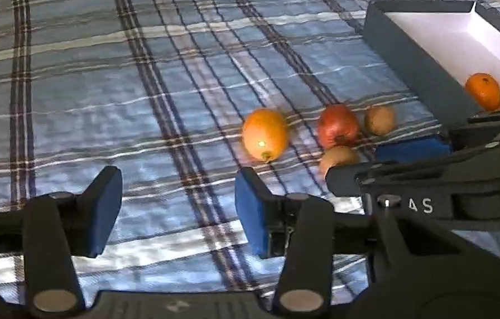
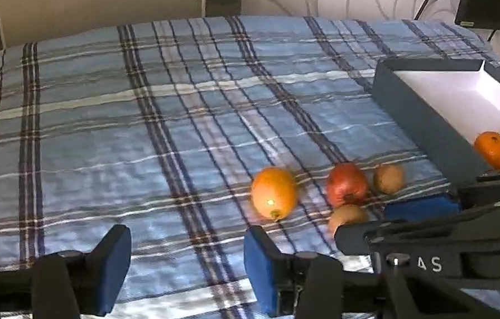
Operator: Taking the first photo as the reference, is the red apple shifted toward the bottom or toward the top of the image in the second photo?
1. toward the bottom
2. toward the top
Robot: 1
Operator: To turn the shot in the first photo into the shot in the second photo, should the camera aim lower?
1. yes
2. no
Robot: 2
